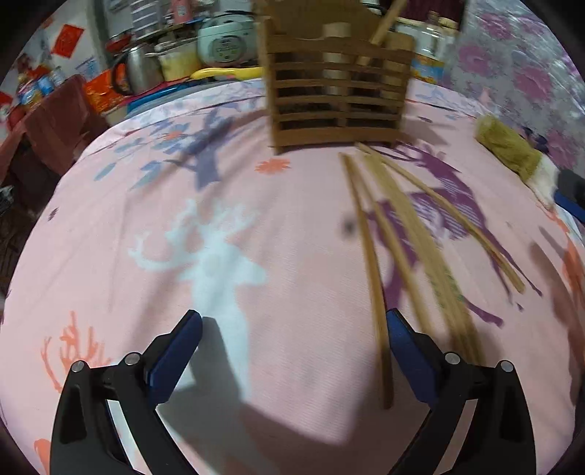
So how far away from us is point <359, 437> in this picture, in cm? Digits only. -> 7.6
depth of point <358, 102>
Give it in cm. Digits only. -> 17.3
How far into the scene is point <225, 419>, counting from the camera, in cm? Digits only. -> 8.2
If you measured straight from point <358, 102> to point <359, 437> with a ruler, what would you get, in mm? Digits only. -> 250
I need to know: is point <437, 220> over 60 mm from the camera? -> yes
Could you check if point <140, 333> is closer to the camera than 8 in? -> yes
